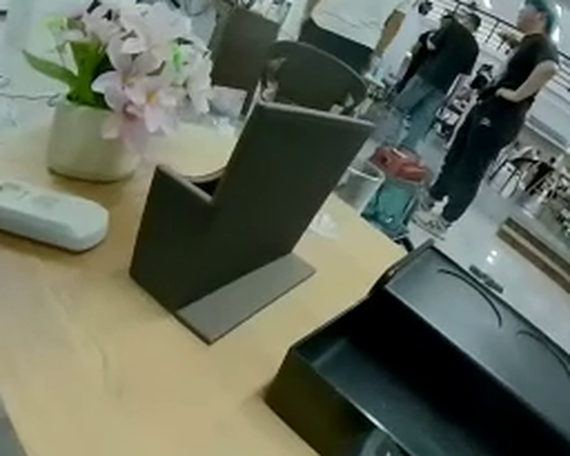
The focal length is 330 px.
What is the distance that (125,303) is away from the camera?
0.794ft

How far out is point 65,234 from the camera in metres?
0.262

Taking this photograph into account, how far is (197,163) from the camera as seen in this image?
1.655 ft

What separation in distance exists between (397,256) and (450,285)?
0.176 metres

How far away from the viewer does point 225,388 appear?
0.207 meters

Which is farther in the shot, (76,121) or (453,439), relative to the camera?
(76,121)

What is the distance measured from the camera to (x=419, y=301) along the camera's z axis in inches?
9.68

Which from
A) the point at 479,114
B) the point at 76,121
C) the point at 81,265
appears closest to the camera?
the point at 81,265

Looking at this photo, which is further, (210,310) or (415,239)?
(415,239)

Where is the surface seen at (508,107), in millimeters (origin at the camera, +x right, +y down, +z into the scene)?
(1237, -759, 1686)

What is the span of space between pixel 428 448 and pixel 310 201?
22.5cm

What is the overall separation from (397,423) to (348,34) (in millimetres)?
1952

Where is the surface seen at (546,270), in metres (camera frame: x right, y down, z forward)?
(2.546, 0.310, 2.682)

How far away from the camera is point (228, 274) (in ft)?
0.895

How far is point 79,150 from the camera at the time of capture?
1.145 ft

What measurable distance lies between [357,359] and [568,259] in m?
3.901

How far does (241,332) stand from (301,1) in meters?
5.672

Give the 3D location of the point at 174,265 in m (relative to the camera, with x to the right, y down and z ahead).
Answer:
(-0.076, 0.024, 0.233)

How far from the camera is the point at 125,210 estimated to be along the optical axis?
0.346m

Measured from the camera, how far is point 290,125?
19.6 centimetres

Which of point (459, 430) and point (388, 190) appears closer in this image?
point (459, 430)

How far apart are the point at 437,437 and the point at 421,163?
151.6 cm

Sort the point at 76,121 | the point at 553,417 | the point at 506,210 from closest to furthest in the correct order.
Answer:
the point at 553,417 → the point at 76,121 → the point at 506,210
